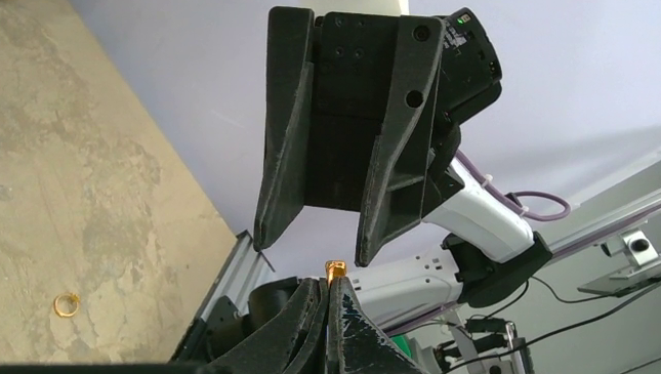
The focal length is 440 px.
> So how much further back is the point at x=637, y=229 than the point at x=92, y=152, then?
19 centimeters.
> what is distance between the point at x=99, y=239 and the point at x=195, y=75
35 centimeters.
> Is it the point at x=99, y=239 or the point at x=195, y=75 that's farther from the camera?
The point at x=195, y=75.
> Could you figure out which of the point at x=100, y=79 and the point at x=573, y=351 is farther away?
The point at x=573, y=351.
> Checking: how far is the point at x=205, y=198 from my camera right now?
78 centimeters.
